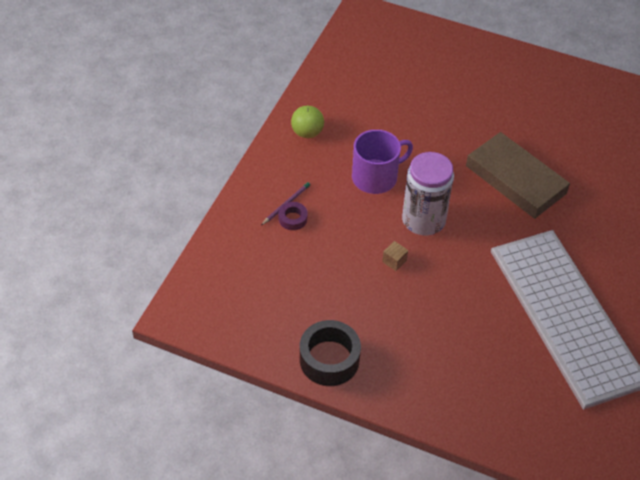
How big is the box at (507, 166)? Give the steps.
Real size ≈ 18.8 cm
Endpoints: (480, 146), (554, 202)
Size in the image = sqrt((554 - 480)^2 + (202 - 146)^2) = 93 px
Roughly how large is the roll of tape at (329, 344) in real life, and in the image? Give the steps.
Real size ≈ 11.4 cm
Endpoints: (328, 385), (331, 320)
Size in the image = sqrt((331 - 328)^2 + (385 - 320)^2) = 65 px
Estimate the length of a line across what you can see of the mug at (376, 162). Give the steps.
Real size ≈ 12.3 cm
Endpoints: (365, 191), (388, 133)
Size in the image = sqrt((388 - 365)^2 + (191 - 133)^2) = 62 px
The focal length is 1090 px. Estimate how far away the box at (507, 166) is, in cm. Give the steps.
Distance from the camera = focal length * real size / size in the image = 1090 * 18.8 / 93 = 220.3 cm
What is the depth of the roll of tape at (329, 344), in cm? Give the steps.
Distance from the camera = focal length * real size / size in the image = 1090 * 11.4 / 65 = 191.2 cm
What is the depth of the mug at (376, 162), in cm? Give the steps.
Distance from the camera = focal length * real size / size in the image = 1090 * 12.3 / 62 = 216.2 cm
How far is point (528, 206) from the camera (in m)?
2.100
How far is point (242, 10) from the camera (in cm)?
342.9
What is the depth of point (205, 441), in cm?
251.2
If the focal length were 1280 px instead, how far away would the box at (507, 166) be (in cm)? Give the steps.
Distance from the camera = focal length * real size / size in the image = 1280 * 18.8 / 93 = 258.8 cm
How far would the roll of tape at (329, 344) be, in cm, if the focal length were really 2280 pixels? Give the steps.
Distance from the camera = focal length * real size / size in the image = 2280 * 11.4 / 65 = 399.9 cm
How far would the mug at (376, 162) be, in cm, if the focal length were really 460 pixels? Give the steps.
Distance from the camera = focal length * real size / size in the image = 460 * 12.3 / 62 = 91.3 cm
